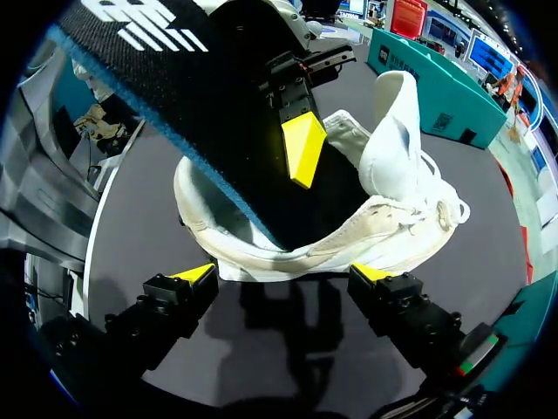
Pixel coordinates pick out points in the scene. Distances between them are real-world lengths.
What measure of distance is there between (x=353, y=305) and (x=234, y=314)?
0.120 m

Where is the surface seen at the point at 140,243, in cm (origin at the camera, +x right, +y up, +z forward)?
(-19.5, -5.8, 19.4)

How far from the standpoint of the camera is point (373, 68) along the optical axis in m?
0.409

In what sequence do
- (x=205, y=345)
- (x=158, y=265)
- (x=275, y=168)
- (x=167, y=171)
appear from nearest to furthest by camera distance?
(x=275, y=168) < (x=205, y=345) < (x=158, y=265) < (x=167, y=171)

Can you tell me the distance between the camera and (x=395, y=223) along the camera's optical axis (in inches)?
3.76

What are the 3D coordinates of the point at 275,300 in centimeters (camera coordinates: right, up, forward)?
(-0.7, -9.7, 16.3)

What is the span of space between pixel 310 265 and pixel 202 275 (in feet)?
0.206

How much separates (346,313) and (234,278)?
0.116m

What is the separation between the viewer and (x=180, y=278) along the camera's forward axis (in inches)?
2.89

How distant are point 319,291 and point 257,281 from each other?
0.202ft

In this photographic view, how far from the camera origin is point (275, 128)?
0.319ft

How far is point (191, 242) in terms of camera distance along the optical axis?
194 mm

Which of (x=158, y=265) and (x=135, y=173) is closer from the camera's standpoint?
(x=158, y=265)

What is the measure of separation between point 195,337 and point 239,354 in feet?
0.167

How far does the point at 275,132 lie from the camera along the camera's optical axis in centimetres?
9.7

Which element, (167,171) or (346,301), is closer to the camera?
(346,301)

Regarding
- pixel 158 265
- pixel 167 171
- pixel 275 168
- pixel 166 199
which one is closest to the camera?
pixel 275 168

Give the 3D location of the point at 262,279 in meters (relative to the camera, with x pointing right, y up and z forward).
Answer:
(-0.019, -0.073, 0.161)

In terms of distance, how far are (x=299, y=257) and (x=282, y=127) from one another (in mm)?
75

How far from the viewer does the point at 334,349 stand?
13.4 cm

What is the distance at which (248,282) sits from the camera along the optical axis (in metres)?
0.171

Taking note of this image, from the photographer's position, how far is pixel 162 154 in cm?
26.8

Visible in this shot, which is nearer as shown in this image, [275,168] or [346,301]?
[275,168]
